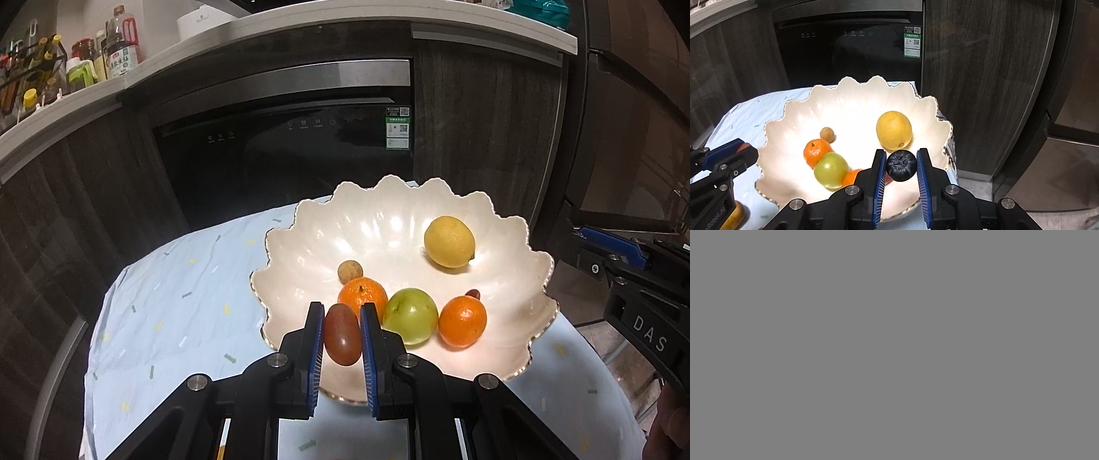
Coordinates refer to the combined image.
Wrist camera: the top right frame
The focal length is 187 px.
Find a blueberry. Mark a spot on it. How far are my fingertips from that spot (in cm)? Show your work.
Where the fingertips would meet: at (902, 156), depth ≈ 12.9 cm
Blueberry: at (901, 165), depth ≈ 11.5 cm
Forward = object depth − fingertip depth = 11.5 − 12.9 = -1.4 cm
Right of the fingertips ≈ -0.1 cm
Down from the fingertips ≈ 0.2 cm
Straight-line distance = √(forward² + right² + down²) = √((-1.4)² + (-0.1)² + 0.2²) = 1.4 cm
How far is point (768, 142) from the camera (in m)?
0.230
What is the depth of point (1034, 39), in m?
0.339
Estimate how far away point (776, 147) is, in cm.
24.2
